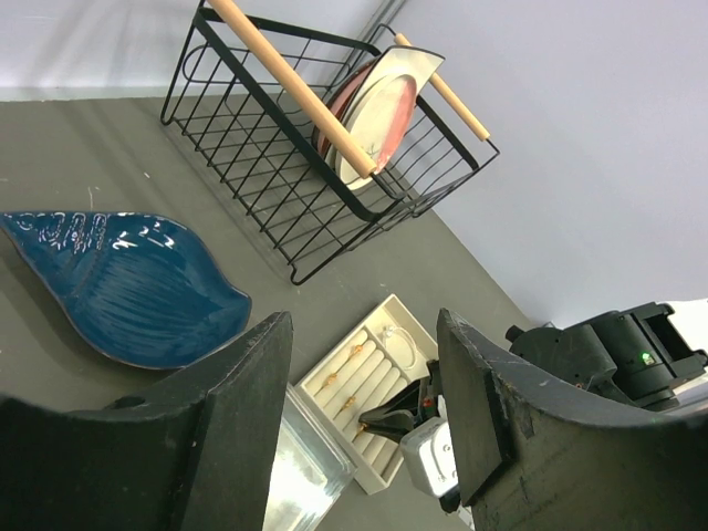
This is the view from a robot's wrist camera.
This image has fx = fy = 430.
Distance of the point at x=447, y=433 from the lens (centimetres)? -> Close to 31.0 cm.
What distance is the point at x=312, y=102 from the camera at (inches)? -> 15.7 in.
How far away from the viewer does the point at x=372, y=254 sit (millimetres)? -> Somewhere near 683 mm.
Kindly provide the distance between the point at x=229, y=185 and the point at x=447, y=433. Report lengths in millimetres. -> Around 387 mm, point to point.
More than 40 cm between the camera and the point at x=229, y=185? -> Yes.
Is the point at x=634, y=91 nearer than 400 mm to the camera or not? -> No.
